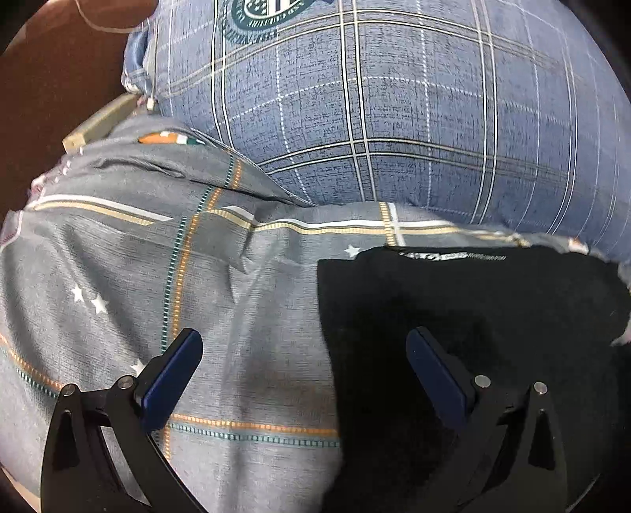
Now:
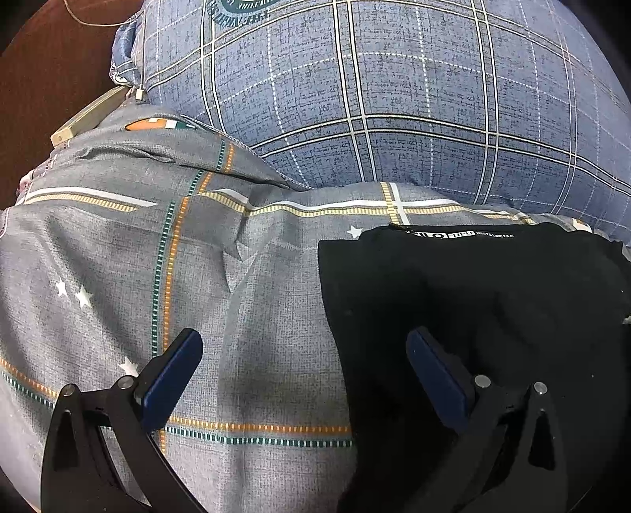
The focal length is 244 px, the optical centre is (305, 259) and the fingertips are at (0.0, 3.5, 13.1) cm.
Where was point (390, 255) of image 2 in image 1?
[384, 275]
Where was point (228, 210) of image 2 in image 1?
[235, 226]
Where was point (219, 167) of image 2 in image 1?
[227, 184]
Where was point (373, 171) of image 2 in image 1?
[373, 191]
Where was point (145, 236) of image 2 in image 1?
[157, 249]
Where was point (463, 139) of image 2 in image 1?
[461, 163]
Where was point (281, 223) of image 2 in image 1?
[284, 240]
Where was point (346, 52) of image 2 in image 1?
[351, 76]
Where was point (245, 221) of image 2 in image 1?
[250, 236]
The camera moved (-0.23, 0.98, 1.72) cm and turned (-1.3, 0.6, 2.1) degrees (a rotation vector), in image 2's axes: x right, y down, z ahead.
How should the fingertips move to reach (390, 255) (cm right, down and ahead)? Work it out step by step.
Same point in image 1: (384, 275)
Lens distortion: small
With the camera's turn undone = (384, 275) rotated by (1.3, -0.6, -2.1) degrees = (382, 267)
Disparity in y = 267 - 255 = 12 px
Pixels from centre = 267 - 259 = 8 px
Depth = (focal length · move down - pixels from centre · move ahead) / disparity = (244 · 0.98 - 8 · 1.72) / 12 = (239.12 - 13.76) / 12 = 225.36 / 12 = 18.8 cm
Right of the camera ≈ 6.9 cm
Down from the camera ≈ -0.3 cm
From the fingertips = (right, down, depth) - fingertips = (6.9, -0.3, 18.8) - (0.0, 3.5, 13.1) = (6.9, -3.8, 5.7) cm
Between the fingers? no
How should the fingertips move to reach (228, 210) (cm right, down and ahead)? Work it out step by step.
Same point in image 1: (235, 226)
Lens distortion: too large to triangulate
Estimated depth ≈ 21.0 cm
Right of the camera ≈ -7.0 cm
Down from the camera ≈ -4.4 cm
From the fingertips = (right, down, depth) - fingertips = (-7.0, -4.4, 21.0) - (0.0, 3.5, 13.1) = (-7.0, -7.9, 7.9) cm
Between the fingers? no
